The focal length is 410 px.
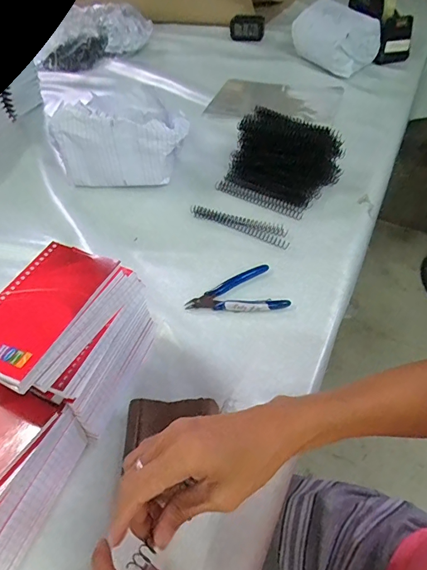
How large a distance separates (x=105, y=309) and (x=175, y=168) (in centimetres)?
42.4

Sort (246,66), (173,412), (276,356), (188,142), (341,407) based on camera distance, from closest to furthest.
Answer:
(341,407) < (173,412) < (276,356) < (188,142) < (246,66)

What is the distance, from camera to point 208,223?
0.627 m

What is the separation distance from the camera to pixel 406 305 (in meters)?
1.594

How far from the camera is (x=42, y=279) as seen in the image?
1.175ft

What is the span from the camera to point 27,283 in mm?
356

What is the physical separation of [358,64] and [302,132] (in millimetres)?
429

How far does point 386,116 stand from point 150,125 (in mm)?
489

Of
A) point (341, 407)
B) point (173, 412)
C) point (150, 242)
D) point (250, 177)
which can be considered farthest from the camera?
point (250, 177)

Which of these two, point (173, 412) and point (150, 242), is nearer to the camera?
point (173, 412)

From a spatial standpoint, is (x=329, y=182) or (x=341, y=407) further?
(x=329, y=182)

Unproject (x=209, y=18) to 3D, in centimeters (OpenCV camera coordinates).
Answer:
(-1.2, -78.2, 118.8)

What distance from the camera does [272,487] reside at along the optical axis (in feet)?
1.183

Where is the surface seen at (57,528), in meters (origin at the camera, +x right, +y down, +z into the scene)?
(-0.138, 0.215, 0.359)

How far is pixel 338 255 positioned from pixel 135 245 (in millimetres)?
294

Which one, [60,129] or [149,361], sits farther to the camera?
[60,129]

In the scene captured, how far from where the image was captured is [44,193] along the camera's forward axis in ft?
2.338

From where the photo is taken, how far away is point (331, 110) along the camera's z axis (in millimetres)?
874

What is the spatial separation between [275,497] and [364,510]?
0.650 feet

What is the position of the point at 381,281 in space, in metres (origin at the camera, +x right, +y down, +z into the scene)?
(0.665, -0.014, 1.610)

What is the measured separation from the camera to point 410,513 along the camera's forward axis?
478mm

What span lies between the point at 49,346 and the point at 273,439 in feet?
0.599

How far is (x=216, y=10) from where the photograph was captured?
1.160m
